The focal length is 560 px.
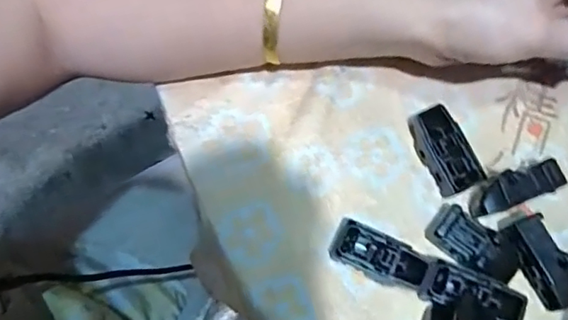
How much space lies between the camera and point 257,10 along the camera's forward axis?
292mm

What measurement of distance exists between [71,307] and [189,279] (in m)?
0.181

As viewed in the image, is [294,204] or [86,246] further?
[86,246]

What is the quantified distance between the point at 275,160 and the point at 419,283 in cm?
10.1

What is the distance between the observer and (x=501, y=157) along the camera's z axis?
324 millimetres

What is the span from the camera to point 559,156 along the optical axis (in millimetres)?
326

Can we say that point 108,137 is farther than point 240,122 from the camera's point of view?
Yes

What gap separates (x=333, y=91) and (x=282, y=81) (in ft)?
0.101

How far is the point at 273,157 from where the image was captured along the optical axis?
1.030ft

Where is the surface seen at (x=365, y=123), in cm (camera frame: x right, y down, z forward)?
(4.7, -2.1, 32.4)

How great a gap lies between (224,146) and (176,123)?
0.107ft

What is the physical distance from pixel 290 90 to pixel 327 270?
0.105 metres

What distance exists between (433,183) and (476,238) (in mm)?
40

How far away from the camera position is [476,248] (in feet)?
0.965

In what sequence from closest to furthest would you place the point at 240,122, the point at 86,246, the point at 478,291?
1. the point at 478,291
2. the point at 240,122
3. the point at 86,246

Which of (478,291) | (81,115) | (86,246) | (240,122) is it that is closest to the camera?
(478,291)

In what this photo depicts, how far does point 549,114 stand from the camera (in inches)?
13.15

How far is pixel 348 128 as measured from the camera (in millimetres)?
323

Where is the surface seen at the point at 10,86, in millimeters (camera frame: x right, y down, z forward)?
(-144, -39, 295)

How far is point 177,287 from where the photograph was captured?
0.557 m

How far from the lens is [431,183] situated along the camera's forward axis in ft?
1.044

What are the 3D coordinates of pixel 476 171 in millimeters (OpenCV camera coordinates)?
(105, 6, 305)

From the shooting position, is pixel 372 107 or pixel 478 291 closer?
pixel 478 291
